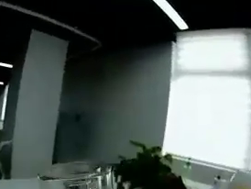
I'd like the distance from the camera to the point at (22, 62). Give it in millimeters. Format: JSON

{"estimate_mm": 2704}

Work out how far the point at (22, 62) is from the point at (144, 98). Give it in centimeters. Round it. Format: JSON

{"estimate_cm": 194}

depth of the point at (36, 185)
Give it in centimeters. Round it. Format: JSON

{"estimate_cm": 97}

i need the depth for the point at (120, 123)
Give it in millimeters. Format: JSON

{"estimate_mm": 3036}

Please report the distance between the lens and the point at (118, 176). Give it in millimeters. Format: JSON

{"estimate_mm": 1044}

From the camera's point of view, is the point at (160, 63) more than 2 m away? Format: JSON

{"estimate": true}

